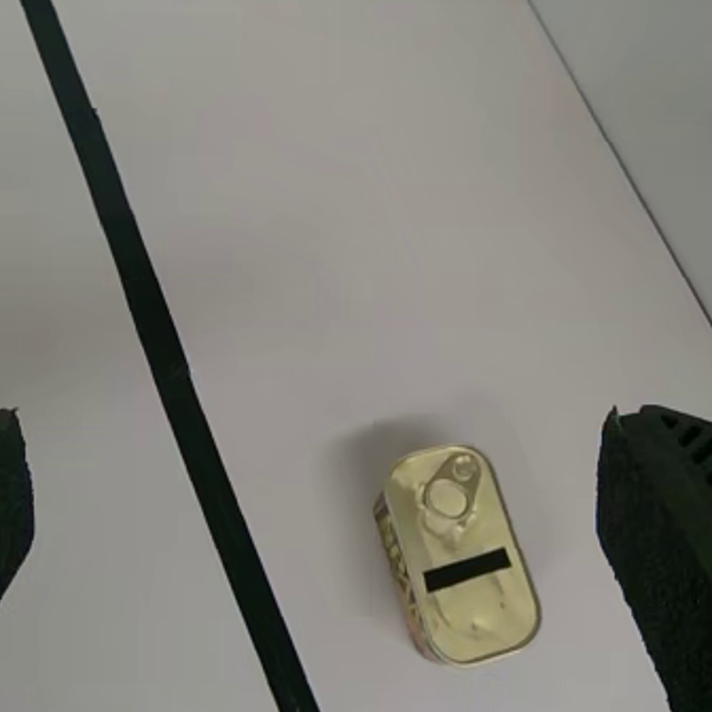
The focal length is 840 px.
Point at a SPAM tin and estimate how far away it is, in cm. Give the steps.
Pixel: (482, 607)
Endpoints: (419, 452), (488, 660)
Apparent size = sqrt((488 - 419)^2 + (660 - 452)^2) = 219 px
Physical size ≈ 10.0 cm
Distance = focal length * physical size / apparent size = 840 * 10.0 / 219 = 38.4 cm
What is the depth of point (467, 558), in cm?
39.1
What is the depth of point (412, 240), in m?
0.498
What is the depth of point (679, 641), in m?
0.088
